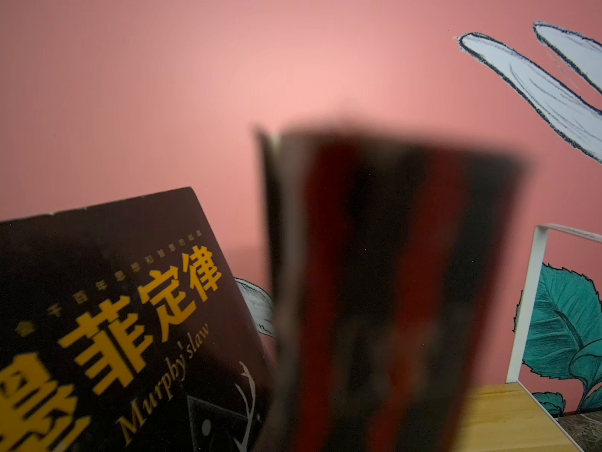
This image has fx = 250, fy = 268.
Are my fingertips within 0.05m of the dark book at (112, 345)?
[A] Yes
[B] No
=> B
